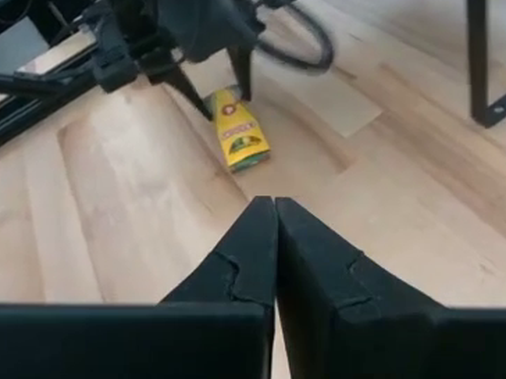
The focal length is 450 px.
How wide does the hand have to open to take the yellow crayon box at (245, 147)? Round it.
approx. 4 cm
